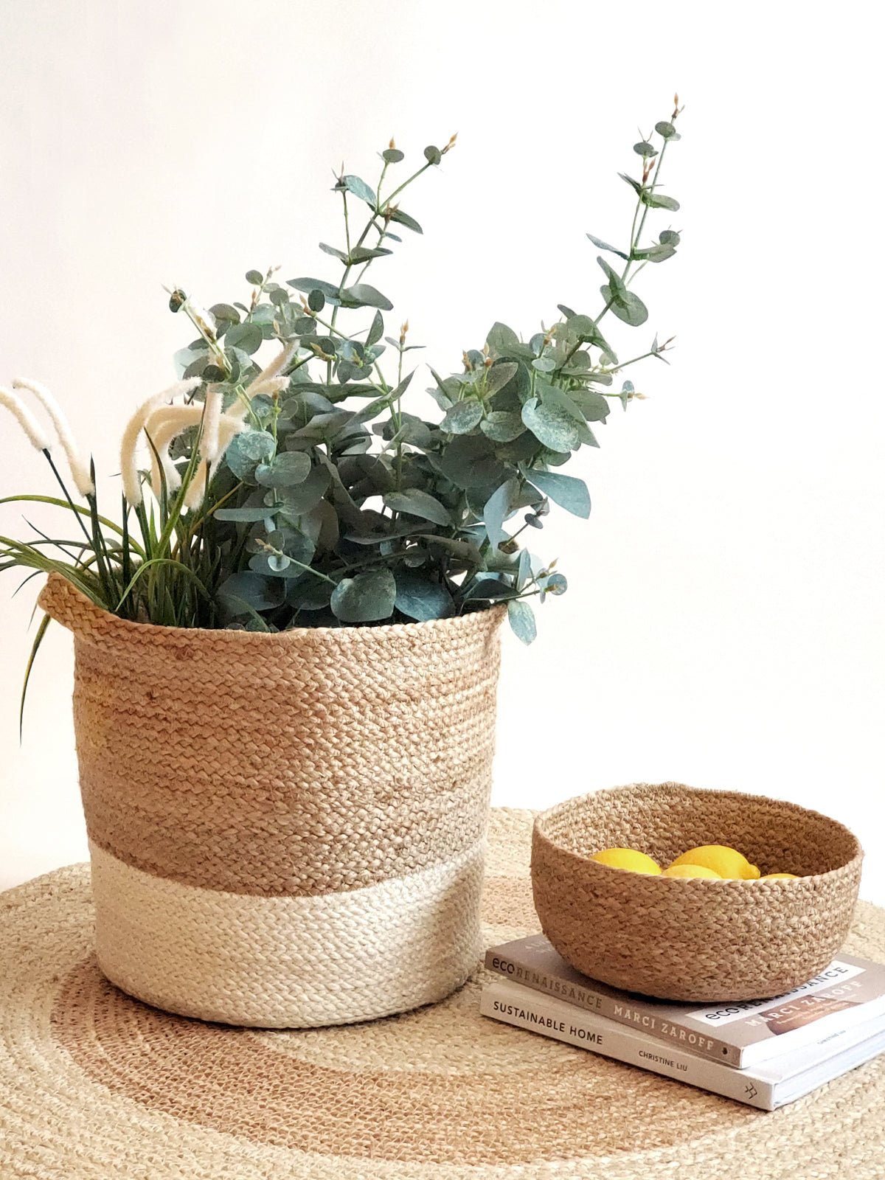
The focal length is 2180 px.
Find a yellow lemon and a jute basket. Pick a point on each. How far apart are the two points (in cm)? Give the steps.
Yellow lemon: at (720, 861), depth: about 148.6 cm
Jute basket: at (285, 812), depth: about 142.0 cm
Gap across the image: about 29.5 cm
Depth gap = 148.6 - 142.0 = 6.6 cm
Total distance = sqrt(gap across the image^2 + depth gap^2) = sqrt(29.5^2 + 6.6^2) = 30.2 cm
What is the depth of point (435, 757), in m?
1.46
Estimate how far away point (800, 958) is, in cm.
140.5
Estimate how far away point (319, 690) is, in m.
1.41
